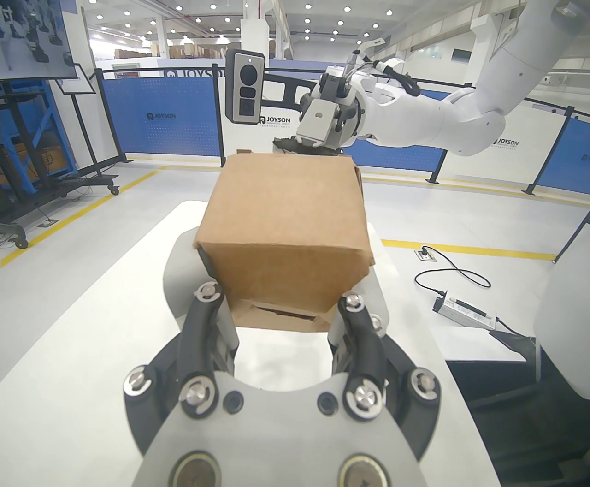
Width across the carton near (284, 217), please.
About 69 mm across.
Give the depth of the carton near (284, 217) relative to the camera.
92 mm, roughly.
